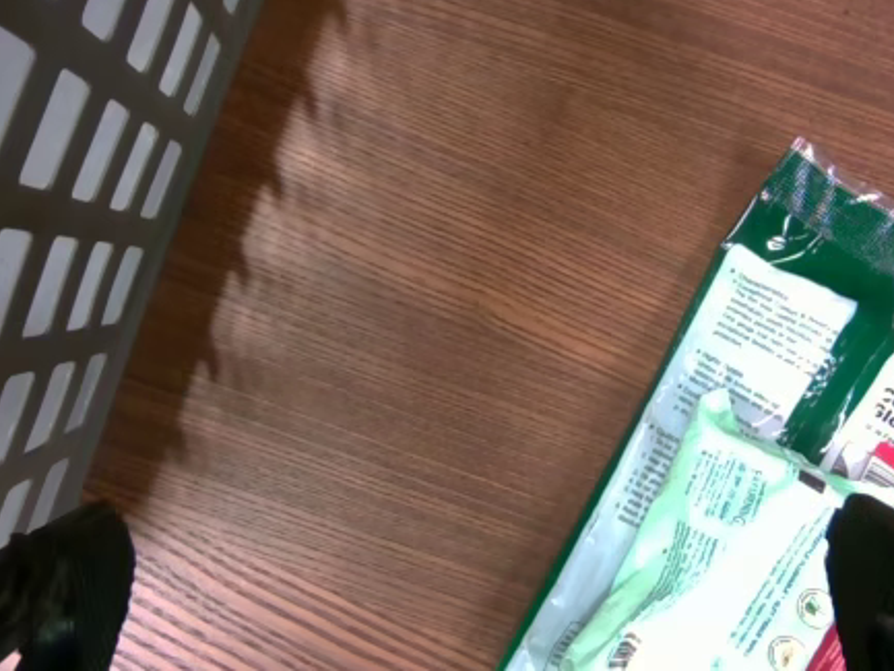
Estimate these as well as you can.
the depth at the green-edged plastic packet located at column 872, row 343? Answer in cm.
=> About 25.4cm.
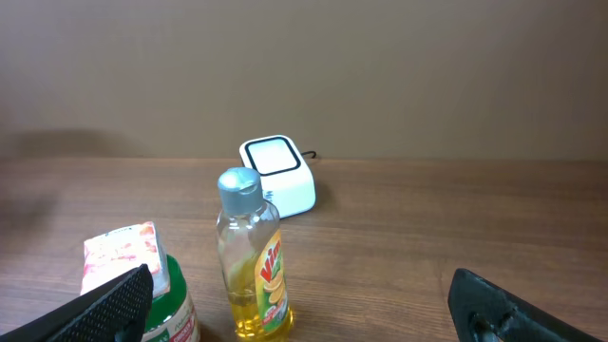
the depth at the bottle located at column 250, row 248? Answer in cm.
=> About 22.8cm.
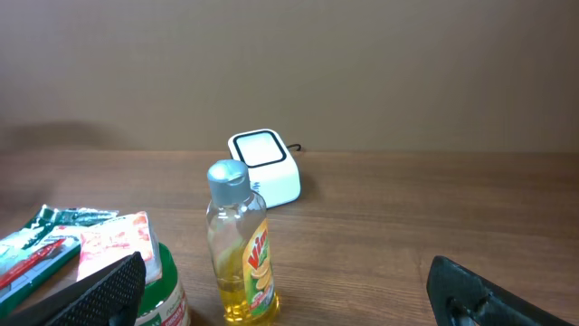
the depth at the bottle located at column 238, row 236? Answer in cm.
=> About 22.8cm.
